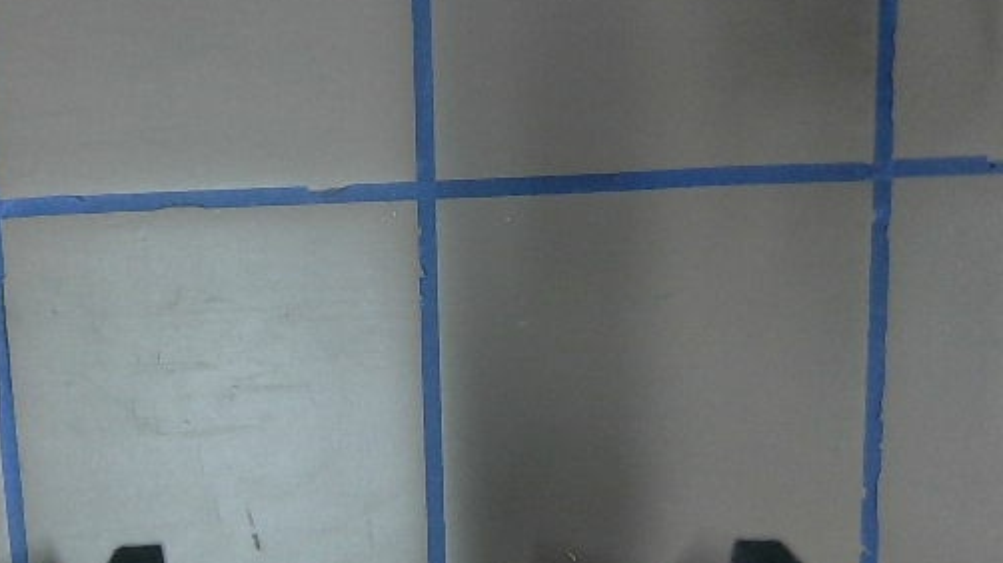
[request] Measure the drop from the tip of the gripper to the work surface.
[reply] 35.1 centimetres
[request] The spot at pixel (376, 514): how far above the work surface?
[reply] 0.0 centimetres
